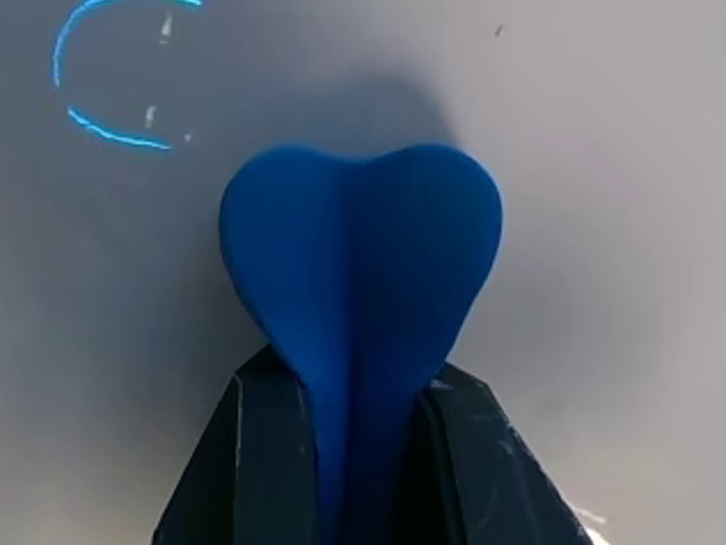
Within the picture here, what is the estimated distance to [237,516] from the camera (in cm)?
8.4

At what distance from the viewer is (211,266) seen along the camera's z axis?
126 millimetres

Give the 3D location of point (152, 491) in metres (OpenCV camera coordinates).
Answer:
(-0.032, 0.034, 0.135)

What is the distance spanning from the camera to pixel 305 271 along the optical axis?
108 mm

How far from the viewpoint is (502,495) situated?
92 millimetres

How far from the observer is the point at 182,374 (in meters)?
0.13

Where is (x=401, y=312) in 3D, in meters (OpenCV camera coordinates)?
(0.004, 0.005, 0.109)

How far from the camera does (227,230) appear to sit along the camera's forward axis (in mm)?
108

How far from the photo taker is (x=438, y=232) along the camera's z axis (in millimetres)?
109

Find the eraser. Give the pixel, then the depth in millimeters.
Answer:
[360, 259], 110 millimeters

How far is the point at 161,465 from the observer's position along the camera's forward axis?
0.438 ft
